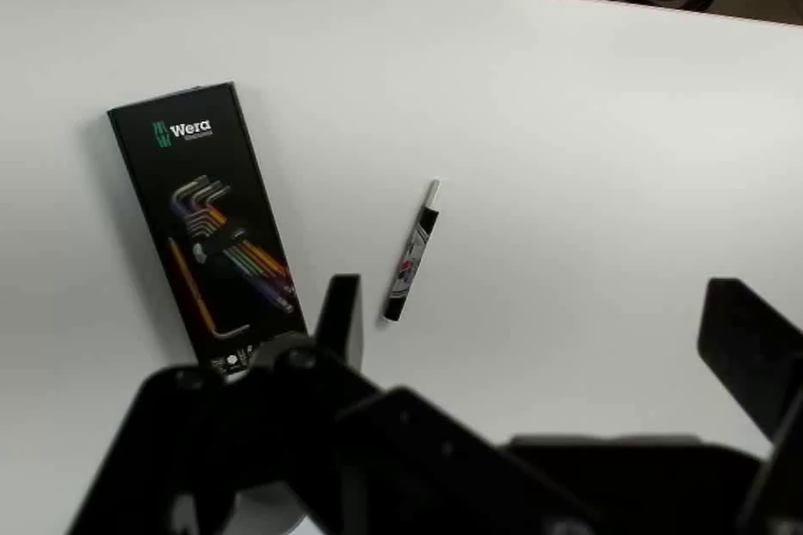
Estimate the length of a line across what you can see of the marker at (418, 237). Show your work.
True size ≈ 14.3 cm
Edges: (388, 319), (440, 181)
Apparent size = √((440 − 388)² + (319 − 181)²) = 147 px
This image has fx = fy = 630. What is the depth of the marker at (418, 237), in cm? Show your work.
Depth = focal length × true size ÷ apparent size = 630 × 14.3 ÷ 147 = 61.3 cm
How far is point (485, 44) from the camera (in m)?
0.580
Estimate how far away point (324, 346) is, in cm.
12.5
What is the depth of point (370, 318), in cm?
62.2
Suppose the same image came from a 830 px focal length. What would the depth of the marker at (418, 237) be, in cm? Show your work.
Depth = focal length × true size ÷ apparent size = 830 × 14.3 ÷ 147 = 80.7 cm
